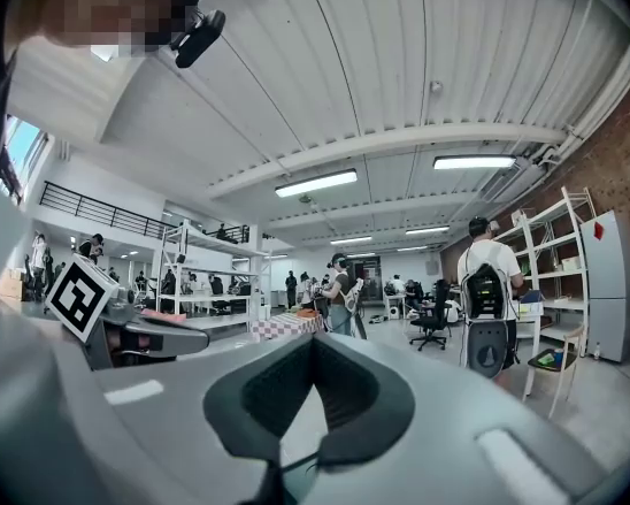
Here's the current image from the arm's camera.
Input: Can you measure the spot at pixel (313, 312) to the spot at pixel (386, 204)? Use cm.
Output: ~264.9cm
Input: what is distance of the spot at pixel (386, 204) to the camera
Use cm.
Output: Estimated at 345.2cm.
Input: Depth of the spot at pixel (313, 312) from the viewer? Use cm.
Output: It's 246.6cm away.
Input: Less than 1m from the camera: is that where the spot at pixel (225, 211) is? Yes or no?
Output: no
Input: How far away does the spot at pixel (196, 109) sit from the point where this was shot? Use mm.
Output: It's 1266mm away.
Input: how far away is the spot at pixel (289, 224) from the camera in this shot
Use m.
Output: Looks like 4.175m.
